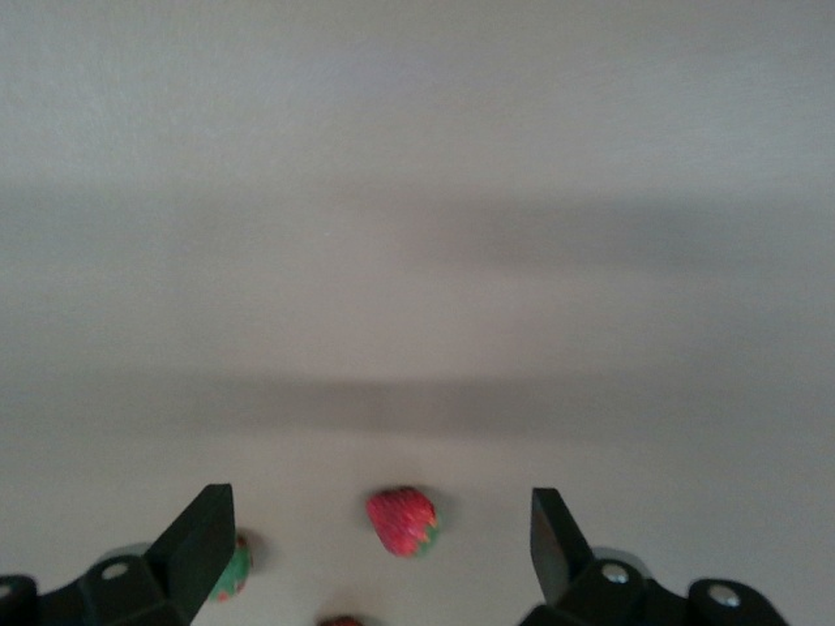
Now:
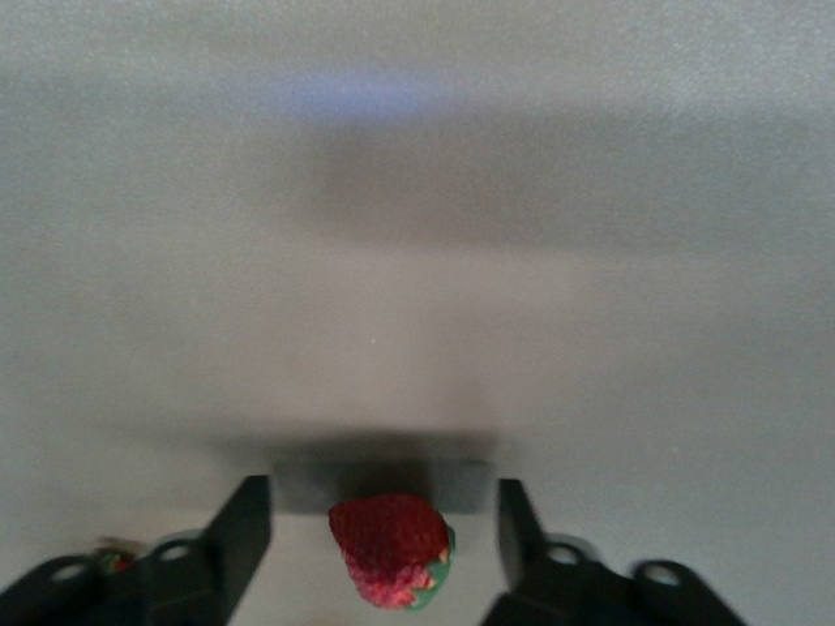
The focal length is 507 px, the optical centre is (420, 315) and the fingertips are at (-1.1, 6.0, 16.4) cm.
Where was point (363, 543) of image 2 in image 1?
[387, 518]
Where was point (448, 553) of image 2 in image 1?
[437, 522]
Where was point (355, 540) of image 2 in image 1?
[382, 517]
